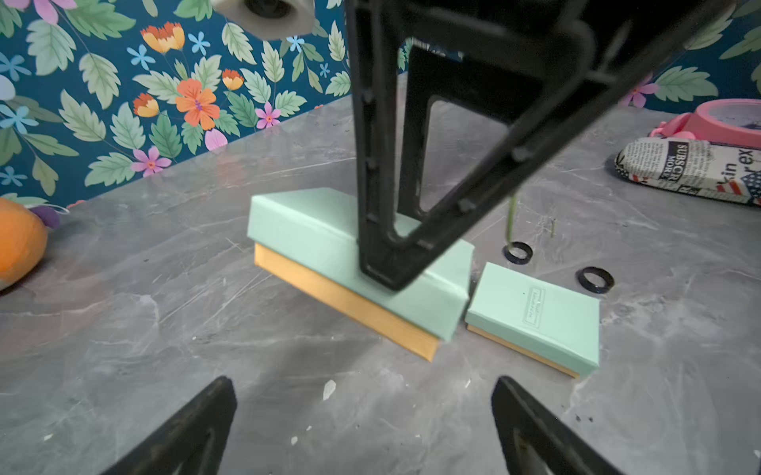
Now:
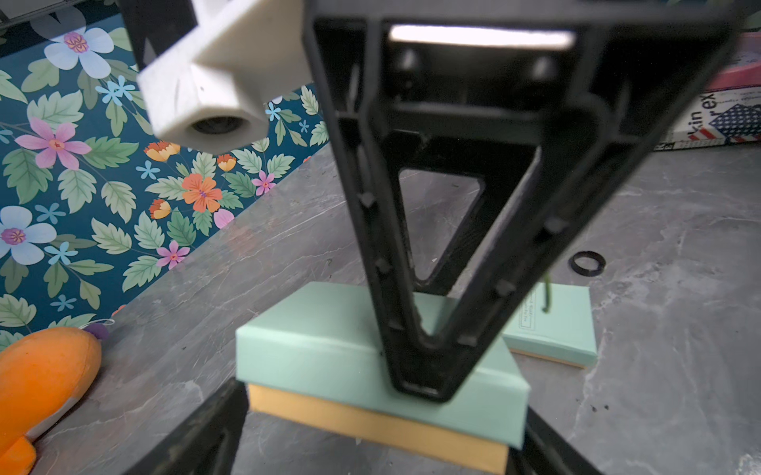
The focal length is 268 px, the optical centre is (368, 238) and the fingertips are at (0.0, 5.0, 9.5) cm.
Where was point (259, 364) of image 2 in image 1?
[266, 229]
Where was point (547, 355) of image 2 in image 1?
[543, 356]
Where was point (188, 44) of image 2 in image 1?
out of view
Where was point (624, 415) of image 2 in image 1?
[607, 431]
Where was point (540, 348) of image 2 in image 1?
[538, 347]
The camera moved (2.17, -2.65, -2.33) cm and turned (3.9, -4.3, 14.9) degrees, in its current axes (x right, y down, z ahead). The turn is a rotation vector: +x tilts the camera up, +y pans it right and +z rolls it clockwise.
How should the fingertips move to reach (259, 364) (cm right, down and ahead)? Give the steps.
In image 1: (266, 229)
Lens distortion: small, but non-square pixels can throw off triangulation
Depth ≈ 7.9 cm
Right of the camera ≈ -3.2 cm
Down from the camera ≈ 3.5 cm
Offset = (right, down, depth) - fingertips = (-3.2, 3.5, 7.9) - (0.0, 5.0, 9.5) = (-3.2, -1.5, -1.6) cm
Would closing now pinch that exact spot? no
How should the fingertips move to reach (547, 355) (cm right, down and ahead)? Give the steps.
In image 1: (543, 356)
Lens distortion: small
Without the rotation = (543, 356) rotated by (-3.9, 4.3, -14.9) degrees = (608, 329)
Parallax in x = 608 - 547 = 61 px
Pixels from centre = 608 - 368 = 240 px
Depth = (focal length × move right - pixels from centre × move ahead) / parallax = (268 × 2.17 - 240 × (-2.33)) / 61 = (581.56 - (-559.2)) / 61 = 1140.76 / 61 = 18.7 cm
Right of the camera ≈ 12.6 cm
Down from the camera ≈ 7.7 cm
Offset = (right, down, depth) - fingertips = (12.6, 7.7, 18.7) - (0.0, 5.0, 9.5) = (12.6, 2.7, 9.2) cm
Would closing now pinch that exact spot? no
